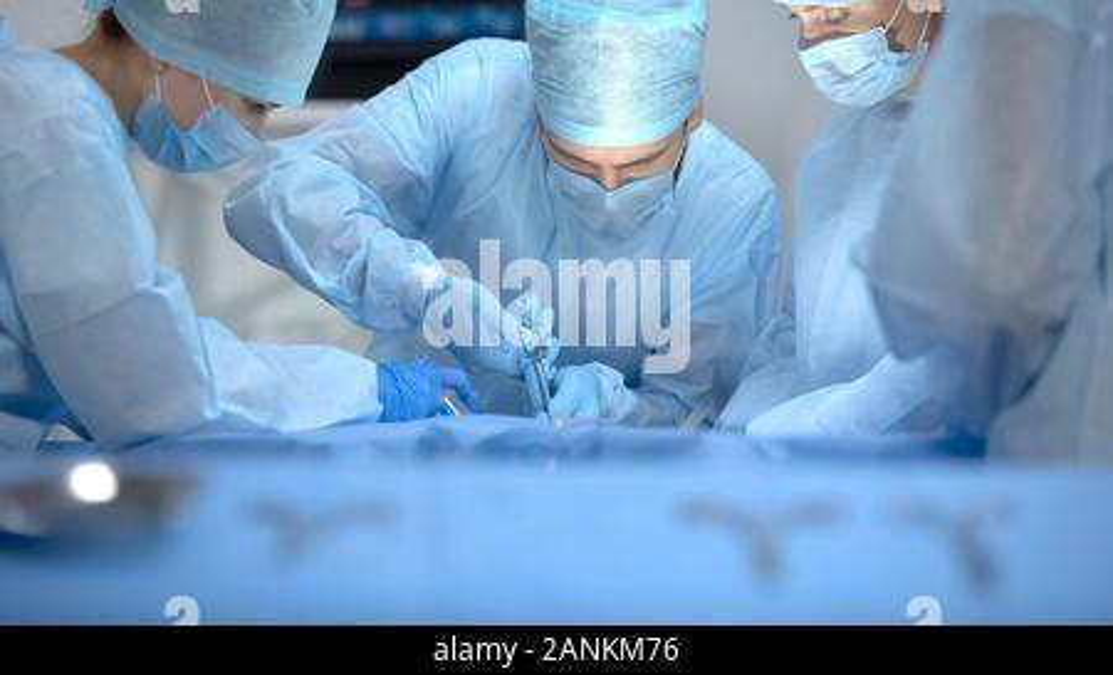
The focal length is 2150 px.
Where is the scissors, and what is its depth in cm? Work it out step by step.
Location: (537, 372)
Edges: (533, 332), (547, 416)
Size in pixels = √((547 - 533)² + (416 - 332)²) = 85 px
True size ≈ 9.8 cm
Distance = focal length × true size / size in pixels = 2150 × 9.8 / 85 = 247.9 cm
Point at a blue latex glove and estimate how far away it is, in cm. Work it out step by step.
Location: (486, 327)
Edges: (429, 300), (555, 357)
Size in pixels = √((555 - 429)² + (357 - 300)²) = 138 px
True size ≈ 15.7 cm
Distance = focal length × true size / size in pixels = 2150 × 15.7 / 138 = 244.6 cm
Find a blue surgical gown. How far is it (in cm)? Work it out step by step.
Location: (505, 199)
Edges: (258, 164), (772, 292)
Size in pixels = √((772 - 258)² + (292 - 164)²) = 530 px
True size ≈ 62.6 cm
Distance = focal length × true size / size in pixels = 2150 × 62.6 / 530 = 253.9 cm
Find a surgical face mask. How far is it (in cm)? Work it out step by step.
Location: (619, 201)
Edges: (562, 203), (673, 196)
Size in pixels = √((673 - 562)² + (203 - 196)²) = 111 px
True size ≈ 13.3 cm
Distance = focal length × true size / size in pixels = 2150 × 13.3 / 111 = 257.6 cm
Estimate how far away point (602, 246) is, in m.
2.546
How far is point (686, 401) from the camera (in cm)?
249.9
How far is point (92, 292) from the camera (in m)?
2.211
